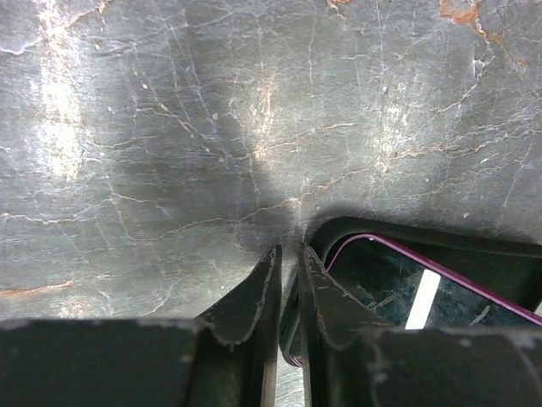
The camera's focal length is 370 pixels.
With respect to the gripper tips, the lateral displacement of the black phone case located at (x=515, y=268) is 11.8 centimetres to the right.
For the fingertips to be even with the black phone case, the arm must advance 1.8 centimetres.
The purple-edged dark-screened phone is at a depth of 17.0 centimetres.
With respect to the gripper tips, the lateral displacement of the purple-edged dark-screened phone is 5.6 centimetres to the right.
